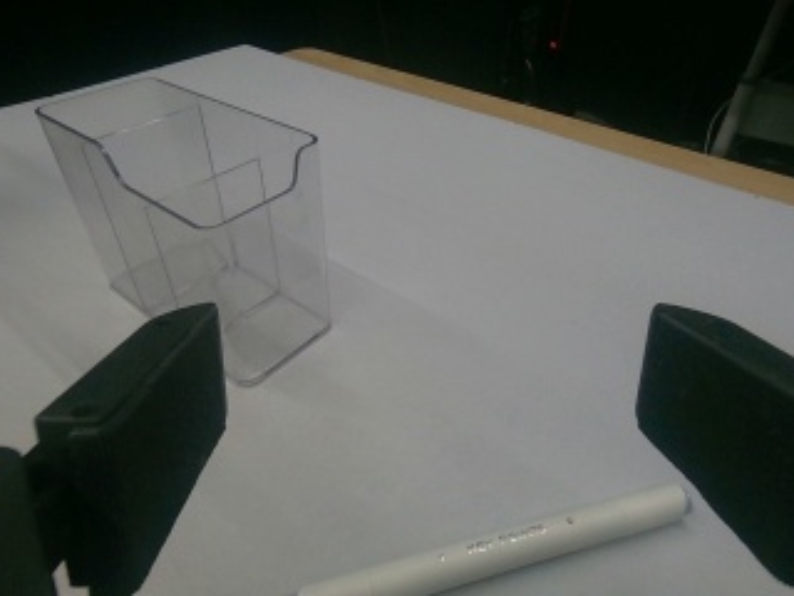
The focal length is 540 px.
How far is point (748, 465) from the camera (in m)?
0.072
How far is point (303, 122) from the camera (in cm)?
49.9
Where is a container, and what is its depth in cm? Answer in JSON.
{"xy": [212, 187], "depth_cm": 23.8}
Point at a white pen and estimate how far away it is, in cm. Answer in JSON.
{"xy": [467, 562], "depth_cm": 17.5}
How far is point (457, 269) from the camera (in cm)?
32.0
